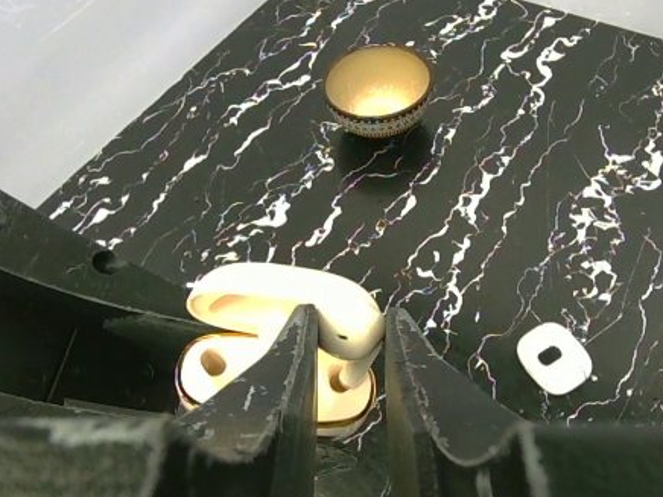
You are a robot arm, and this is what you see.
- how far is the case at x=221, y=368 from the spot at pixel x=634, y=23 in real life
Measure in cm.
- Just about 68.2 cm.
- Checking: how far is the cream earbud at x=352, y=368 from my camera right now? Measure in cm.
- Maybe 16.1 cm.
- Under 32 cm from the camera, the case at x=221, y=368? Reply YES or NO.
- YES.
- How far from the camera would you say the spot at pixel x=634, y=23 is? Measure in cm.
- 65.5 cm or so.
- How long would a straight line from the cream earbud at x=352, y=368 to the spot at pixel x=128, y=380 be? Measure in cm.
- Just about 8.2 cm.
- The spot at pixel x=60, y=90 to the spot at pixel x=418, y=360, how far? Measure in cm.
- Just about 66.0 cm.
